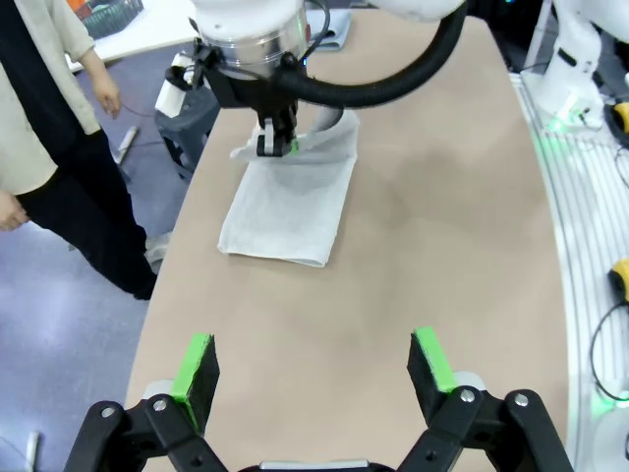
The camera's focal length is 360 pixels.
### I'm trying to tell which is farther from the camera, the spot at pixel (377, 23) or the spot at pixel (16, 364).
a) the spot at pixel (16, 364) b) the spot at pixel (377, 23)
a

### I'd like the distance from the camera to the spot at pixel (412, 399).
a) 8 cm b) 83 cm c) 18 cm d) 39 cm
d

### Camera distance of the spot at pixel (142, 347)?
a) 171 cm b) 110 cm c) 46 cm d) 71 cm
c

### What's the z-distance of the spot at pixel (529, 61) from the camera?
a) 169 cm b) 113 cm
a

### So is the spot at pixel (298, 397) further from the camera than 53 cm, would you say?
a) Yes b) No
b

